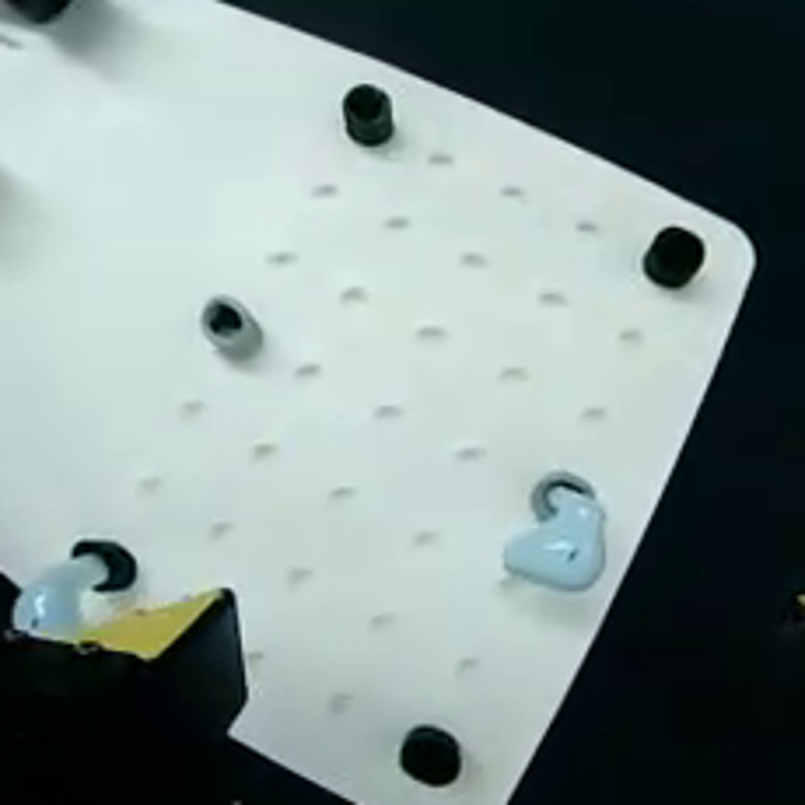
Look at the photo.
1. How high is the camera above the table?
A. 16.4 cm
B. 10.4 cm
A
